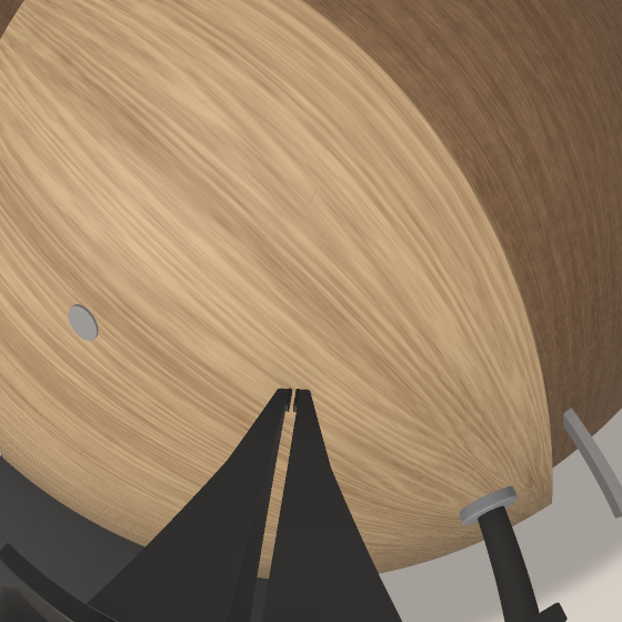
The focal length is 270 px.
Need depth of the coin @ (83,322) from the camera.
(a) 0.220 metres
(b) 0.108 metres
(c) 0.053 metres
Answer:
(b) 0.108 metres
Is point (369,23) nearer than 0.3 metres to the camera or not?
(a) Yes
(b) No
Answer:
(b) No
